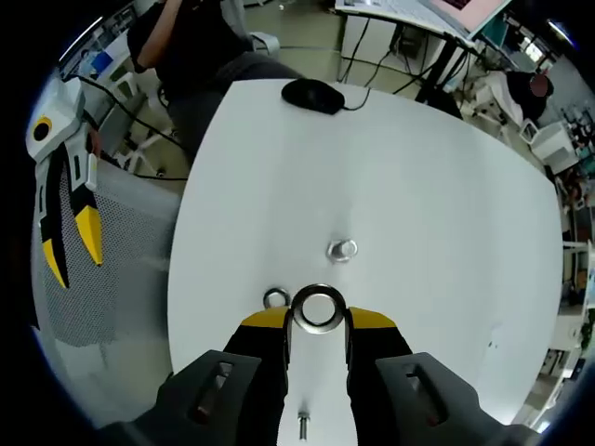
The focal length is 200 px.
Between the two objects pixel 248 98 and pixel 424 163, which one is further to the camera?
pixel 248 98

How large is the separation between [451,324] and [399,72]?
7.180ft

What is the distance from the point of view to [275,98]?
0.308m

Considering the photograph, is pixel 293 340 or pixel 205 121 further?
pixel 205 121

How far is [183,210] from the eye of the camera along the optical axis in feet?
0.859

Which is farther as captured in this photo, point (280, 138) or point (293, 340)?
point (280, 138)

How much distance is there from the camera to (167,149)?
118.3cm

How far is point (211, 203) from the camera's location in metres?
0.265

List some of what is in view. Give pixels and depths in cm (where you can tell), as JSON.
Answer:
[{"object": "small bolt", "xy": [301, 423]}, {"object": "black mouse", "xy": [312, 96], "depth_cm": 27.8}, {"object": "steel washer", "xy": [318, 291], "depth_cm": 12.9}, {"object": "grey mesh chair", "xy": [102, 307]}]

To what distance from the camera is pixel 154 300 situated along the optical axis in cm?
23.9

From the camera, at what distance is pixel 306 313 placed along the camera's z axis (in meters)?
0.236

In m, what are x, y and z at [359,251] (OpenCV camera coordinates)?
(0.065, 0.039, 0.254)

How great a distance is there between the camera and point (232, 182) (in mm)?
272

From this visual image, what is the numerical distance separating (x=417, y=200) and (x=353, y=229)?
11.7cm

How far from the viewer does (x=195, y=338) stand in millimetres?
221

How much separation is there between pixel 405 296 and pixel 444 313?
0.089 m

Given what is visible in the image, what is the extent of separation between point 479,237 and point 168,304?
543 millimetres

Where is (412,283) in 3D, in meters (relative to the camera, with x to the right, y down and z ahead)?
(0.146, 0.089, 0.245)
